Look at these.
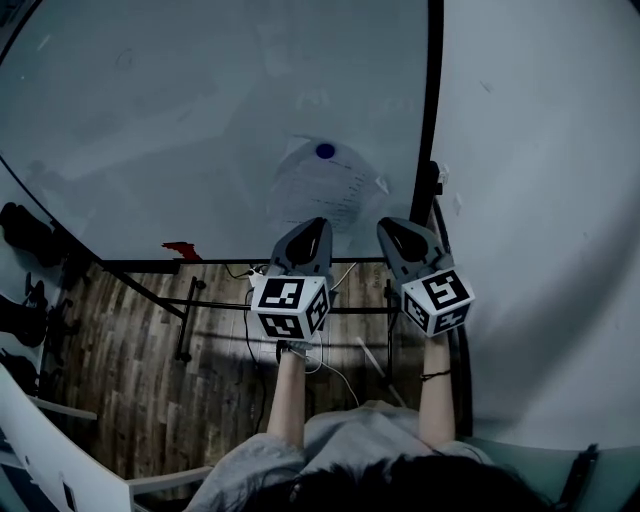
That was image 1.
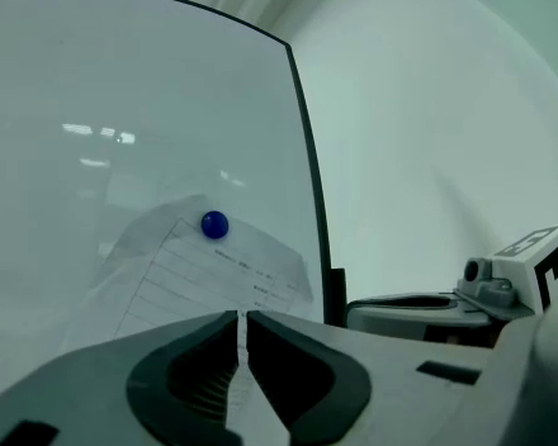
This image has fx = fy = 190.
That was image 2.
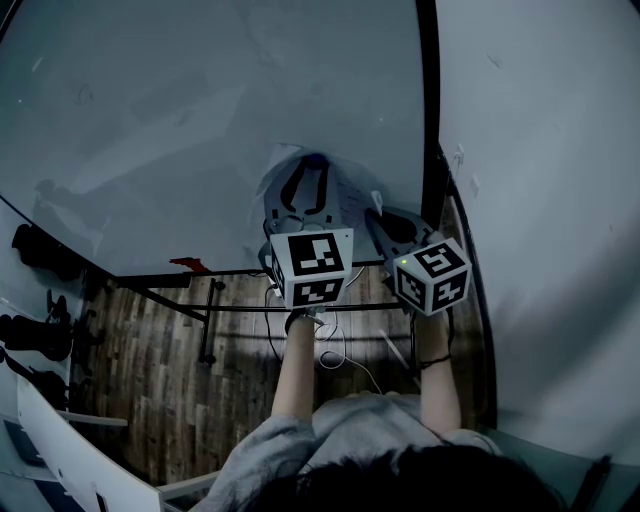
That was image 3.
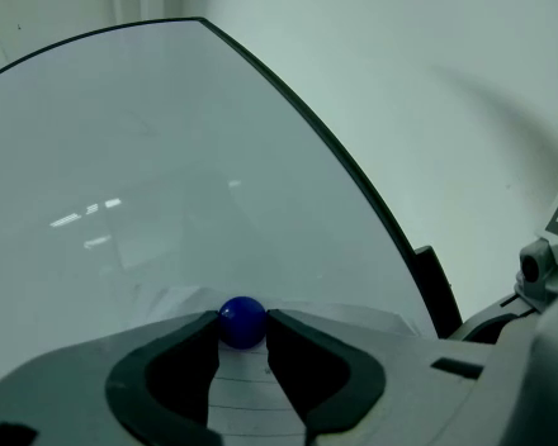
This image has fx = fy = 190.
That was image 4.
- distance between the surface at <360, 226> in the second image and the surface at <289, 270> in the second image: 6.5 inches
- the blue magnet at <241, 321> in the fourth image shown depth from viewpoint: 4.0 inches
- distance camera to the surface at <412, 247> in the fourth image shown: 7.3 inches
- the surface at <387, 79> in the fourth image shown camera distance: 7.7 inches
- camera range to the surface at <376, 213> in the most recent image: 7.2 inches
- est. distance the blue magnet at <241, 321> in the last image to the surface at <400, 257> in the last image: 6.3 inches
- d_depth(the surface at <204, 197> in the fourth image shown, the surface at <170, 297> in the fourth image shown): 0.9 inches
